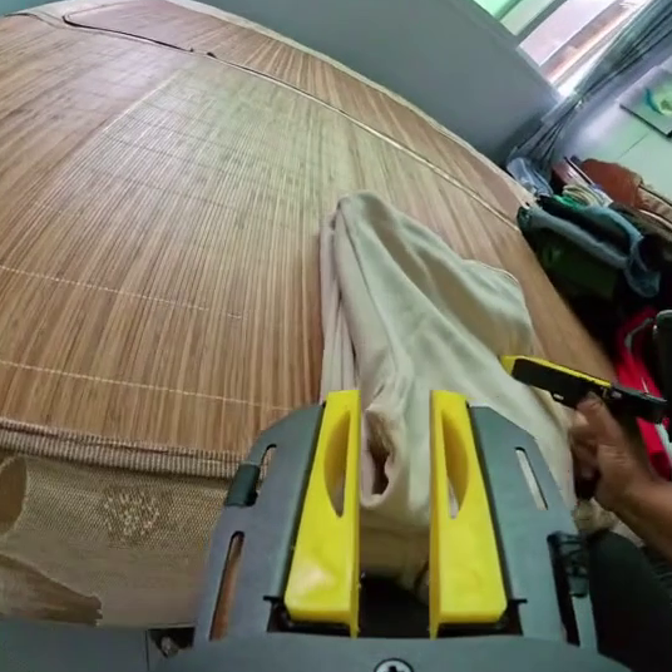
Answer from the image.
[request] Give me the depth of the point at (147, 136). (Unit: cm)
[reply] Its depth is about 43.1 cm.
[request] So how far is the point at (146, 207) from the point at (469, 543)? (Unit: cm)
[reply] roughly 41.0 cm
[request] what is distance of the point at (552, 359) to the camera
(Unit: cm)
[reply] About 64.3 cm from the camera.
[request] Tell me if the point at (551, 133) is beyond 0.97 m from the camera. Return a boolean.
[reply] True
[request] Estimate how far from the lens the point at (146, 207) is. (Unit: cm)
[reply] Its depth is about 34.7 cm.
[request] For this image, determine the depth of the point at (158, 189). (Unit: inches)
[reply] I'd estimate 14.6 in.
